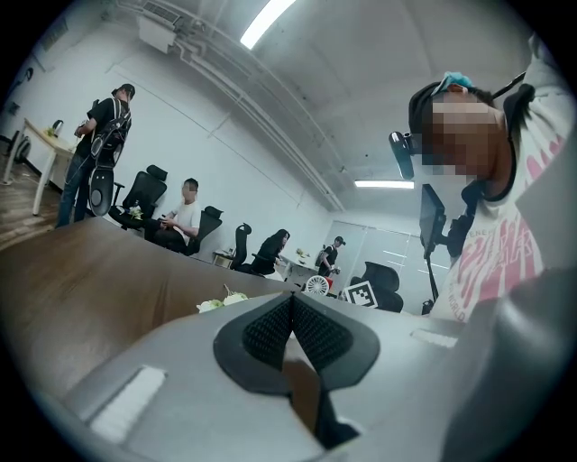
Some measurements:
<question>What's the z-distance of point column 332, row 102 from the camera?
1: 11 ft
2: 7 ft</question>
<answer>2</answer>
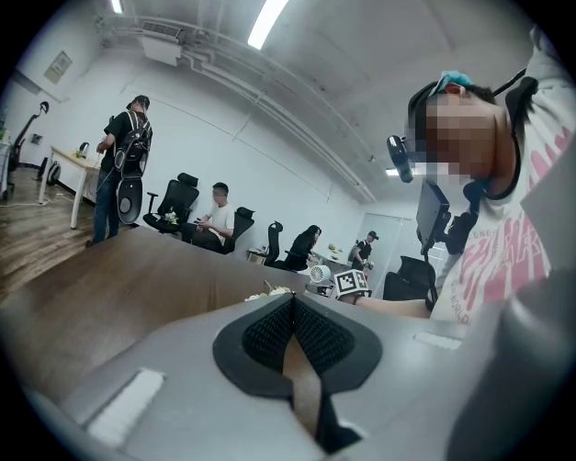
<question>What's the z-distance of point column 206, row 174 from the camera?
1: 10 ft
2: 7 ft</question>
<answer>2</answer>
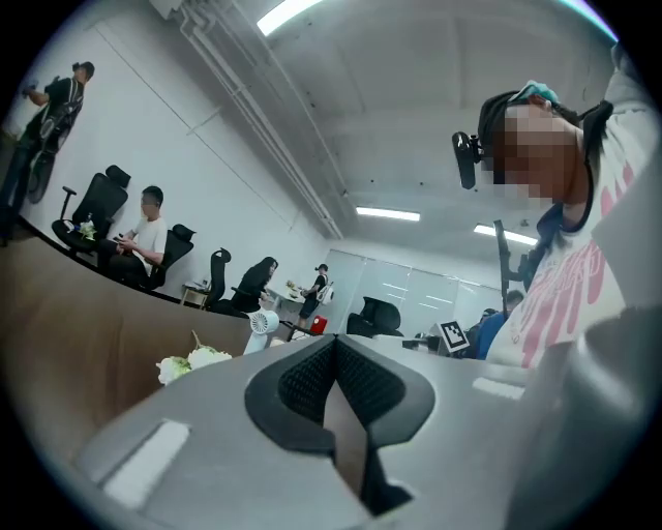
<question>What's the z-distance of point column 280, row 282 from the camera?
1: 3 ft
2: 19 ft
3: 6 ft
4: 11 ft</question>
<answer>4</answer>
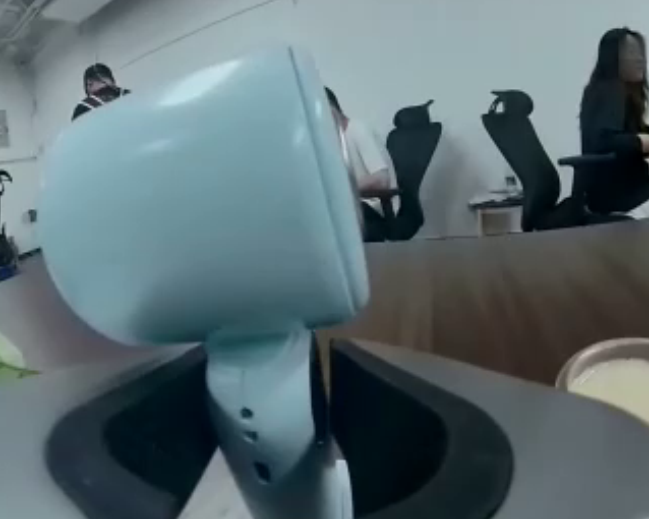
<question>What's the z-distance of point column 175, row 15 from the camera?
1: 11 ft
2: 7 ft
3: 17 ft</question>
<answer>2</answer>
